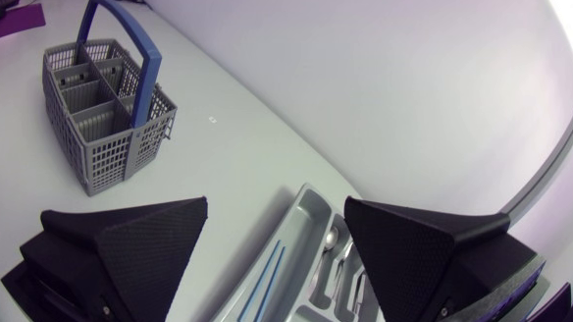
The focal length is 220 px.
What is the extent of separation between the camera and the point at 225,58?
719mm

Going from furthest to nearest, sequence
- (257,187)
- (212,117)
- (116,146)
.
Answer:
(212,117), (257,187), (116,146)

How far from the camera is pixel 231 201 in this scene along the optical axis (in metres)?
0.390

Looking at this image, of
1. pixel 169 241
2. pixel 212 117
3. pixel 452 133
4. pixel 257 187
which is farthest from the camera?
pixel 452 133

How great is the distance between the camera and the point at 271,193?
1.548ft

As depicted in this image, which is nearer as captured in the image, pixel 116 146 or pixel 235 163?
pixel 116 146

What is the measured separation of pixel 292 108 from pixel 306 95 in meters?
0.065

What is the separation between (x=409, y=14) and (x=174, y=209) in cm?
72.5

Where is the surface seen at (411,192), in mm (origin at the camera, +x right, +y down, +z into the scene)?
(449, 121, 709)

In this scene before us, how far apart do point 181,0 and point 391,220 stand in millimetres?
1006

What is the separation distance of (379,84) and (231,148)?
0.467m

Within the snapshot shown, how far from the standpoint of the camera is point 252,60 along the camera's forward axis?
2.275 feet

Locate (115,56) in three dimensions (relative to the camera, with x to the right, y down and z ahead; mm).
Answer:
(-300, -178, 273)

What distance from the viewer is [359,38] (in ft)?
1.849

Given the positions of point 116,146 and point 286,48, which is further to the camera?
point 286,48

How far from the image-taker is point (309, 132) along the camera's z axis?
742 millimetres

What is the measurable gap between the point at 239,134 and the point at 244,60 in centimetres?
32.7

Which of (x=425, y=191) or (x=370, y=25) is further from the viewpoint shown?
(x=425, y=191)

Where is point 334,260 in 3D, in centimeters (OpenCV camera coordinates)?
(9.6, 20.2, 41.2)

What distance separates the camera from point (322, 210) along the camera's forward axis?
1.555 feet

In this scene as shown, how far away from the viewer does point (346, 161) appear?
2.436 ft

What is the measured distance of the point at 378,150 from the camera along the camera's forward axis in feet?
2.267

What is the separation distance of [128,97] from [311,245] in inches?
15.46
